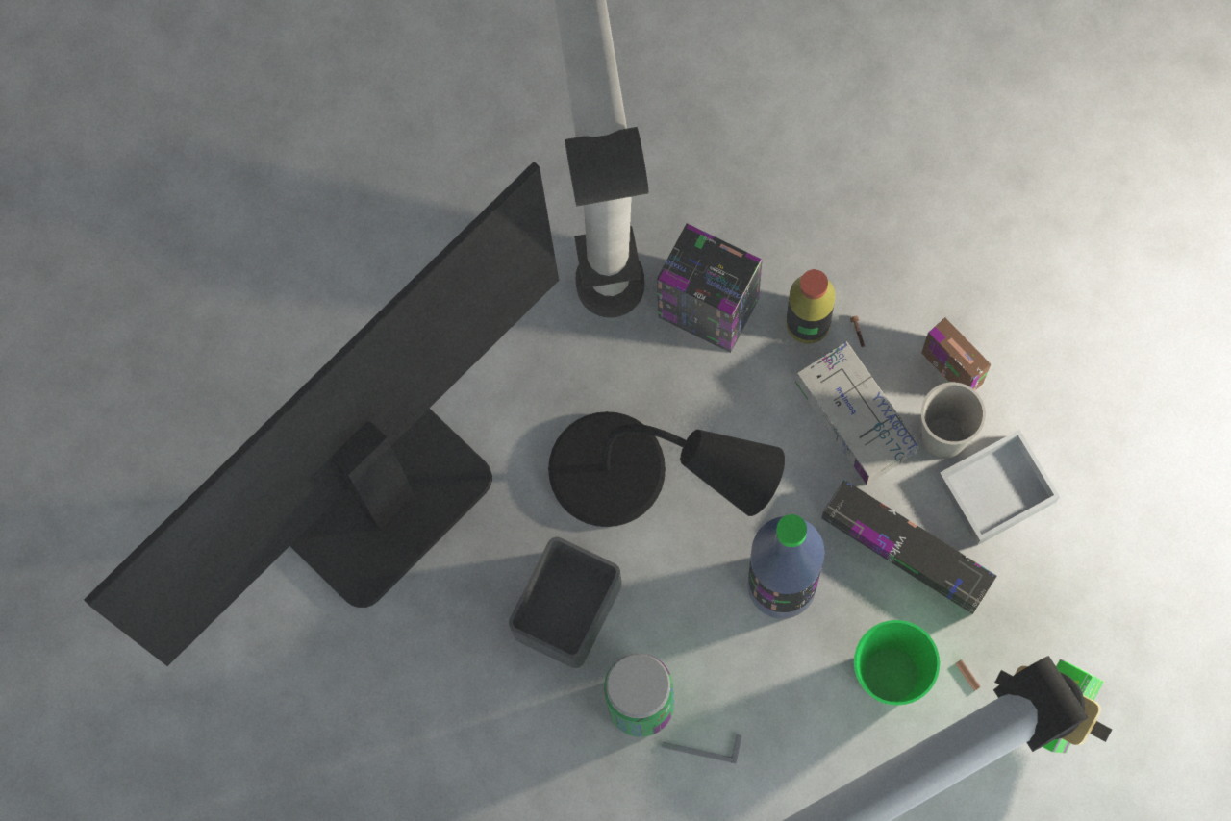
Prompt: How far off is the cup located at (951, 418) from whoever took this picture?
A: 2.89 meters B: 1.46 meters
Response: A

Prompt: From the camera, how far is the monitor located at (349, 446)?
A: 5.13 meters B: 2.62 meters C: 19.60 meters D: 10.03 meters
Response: B

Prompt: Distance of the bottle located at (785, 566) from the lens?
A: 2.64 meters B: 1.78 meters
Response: A

